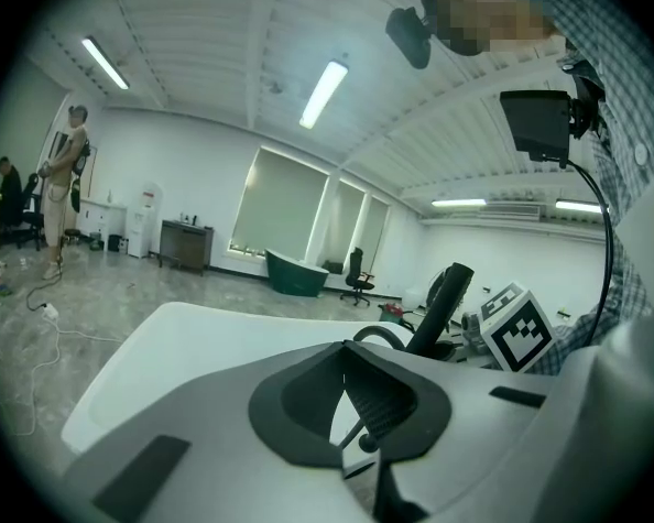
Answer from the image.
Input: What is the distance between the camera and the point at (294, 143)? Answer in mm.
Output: Looks like 2753mm.
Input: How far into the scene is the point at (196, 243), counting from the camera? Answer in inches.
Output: It's roughly 90.6in from the lens.
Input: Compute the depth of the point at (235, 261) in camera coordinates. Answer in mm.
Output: 3038mm, roughly.
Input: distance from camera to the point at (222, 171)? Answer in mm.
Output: Estimated at 2630mm.
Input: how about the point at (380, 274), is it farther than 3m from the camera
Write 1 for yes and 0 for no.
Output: 1
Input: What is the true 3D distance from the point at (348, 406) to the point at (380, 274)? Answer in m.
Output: 3.979m or so.
